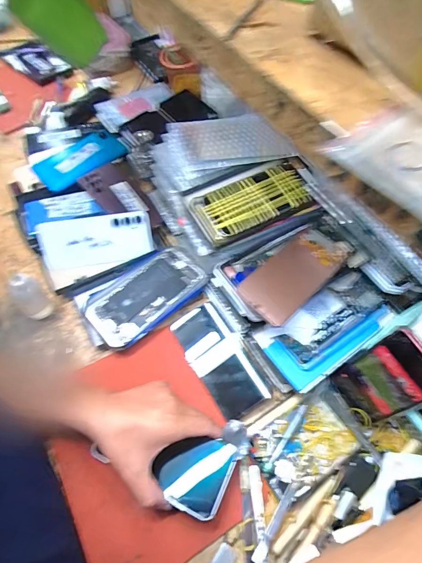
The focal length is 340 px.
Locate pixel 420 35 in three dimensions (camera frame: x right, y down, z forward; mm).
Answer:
(70, -82, 113)

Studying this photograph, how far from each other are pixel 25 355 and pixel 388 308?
513 mm

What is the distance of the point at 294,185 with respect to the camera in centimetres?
47.5

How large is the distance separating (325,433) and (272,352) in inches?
4.74

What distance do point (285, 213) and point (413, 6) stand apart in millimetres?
357

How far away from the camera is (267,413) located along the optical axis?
17.30 inches

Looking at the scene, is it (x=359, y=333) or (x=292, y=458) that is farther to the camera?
(x=359, y=333)

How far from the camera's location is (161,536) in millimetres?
366

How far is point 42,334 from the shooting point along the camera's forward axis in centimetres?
48.4

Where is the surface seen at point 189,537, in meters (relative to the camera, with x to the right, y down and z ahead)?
(-0.024, 0.279, 0.368)

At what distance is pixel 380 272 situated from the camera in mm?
468

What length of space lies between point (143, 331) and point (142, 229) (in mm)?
159

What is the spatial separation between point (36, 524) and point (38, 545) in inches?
0.68

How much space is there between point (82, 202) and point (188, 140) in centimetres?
20.8

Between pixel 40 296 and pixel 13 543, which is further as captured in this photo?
pixel 40 296

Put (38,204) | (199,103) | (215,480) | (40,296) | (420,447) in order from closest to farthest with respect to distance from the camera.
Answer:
(215,480)
(420,447)
(40,296)
(38,204)
(199,103)

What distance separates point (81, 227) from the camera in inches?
19.63

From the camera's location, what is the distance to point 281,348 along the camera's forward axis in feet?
1.474

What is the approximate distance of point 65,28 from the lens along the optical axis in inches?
13.87

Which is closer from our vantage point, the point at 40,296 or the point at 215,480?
the point at 215,480

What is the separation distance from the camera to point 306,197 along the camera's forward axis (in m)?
0.470

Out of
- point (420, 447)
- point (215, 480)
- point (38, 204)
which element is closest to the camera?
point (215, 480)

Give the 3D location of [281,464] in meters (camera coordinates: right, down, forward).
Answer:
(0.086, 0.224, 0.413)
